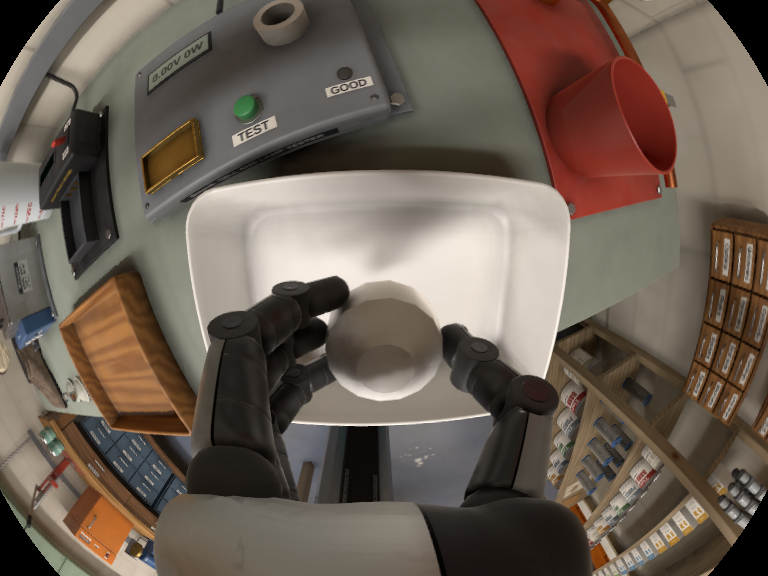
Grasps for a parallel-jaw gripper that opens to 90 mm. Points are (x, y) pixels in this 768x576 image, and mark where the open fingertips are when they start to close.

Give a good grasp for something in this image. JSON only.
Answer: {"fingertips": [[167, 127], [176, 193]]}

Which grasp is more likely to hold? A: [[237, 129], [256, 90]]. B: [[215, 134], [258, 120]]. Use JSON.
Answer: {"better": "A", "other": "slips"}

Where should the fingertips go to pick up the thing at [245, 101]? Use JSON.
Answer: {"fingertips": [[233, 128], [266, 91]]}

